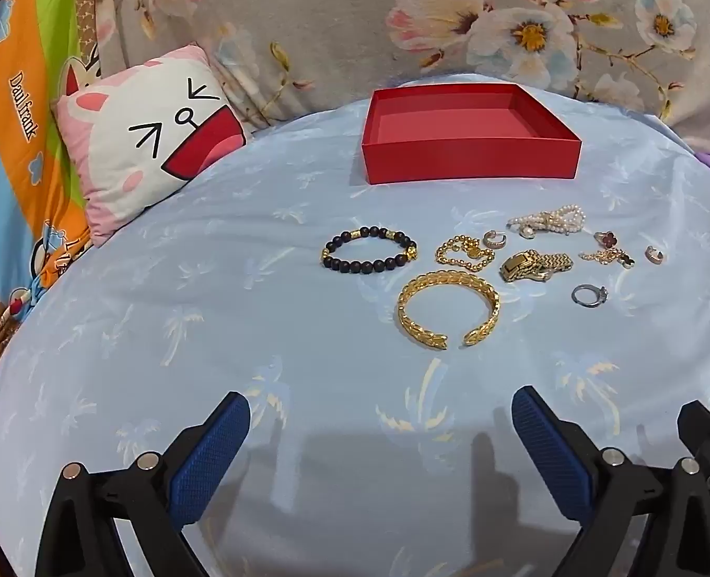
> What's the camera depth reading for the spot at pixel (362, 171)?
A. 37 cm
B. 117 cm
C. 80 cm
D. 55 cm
A
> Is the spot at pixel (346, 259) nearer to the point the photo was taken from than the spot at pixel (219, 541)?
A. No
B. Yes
A
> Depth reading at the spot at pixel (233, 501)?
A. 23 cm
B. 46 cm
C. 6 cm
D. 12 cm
D
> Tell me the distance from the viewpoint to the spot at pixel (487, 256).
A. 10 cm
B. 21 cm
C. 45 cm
B
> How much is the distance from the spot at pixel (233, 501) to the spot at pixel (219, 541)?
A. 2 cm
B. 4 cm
A
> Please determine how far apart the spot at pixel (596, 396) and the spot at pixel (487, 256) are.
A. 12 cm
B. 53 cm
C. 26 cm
A
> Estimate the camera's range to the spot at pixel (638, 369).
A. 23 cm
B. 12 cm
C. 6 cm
B
